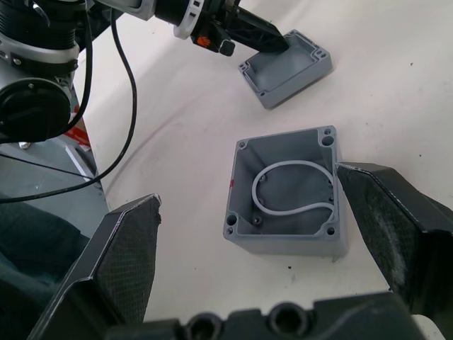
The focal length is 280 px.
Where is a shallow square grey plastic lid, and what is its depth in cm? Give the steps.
Location: (276, 76)
Edges: (252, 89), (319, 46)
Apparent size = sqrt((319 - 252)**2 + (89 - 46)**2) = 80 px
Real size ~ 7.4 cm
Depth = focal length * real size / apparent size = 280 * 7.4 / 80 = 25.9 cm
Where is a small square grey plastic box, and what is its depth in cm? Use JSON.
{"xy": [313, 240], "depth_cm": 14.9}
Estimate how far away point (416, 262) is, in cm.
6.3
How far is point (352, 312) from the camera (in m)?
0.048
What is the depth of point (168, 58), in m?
0.383
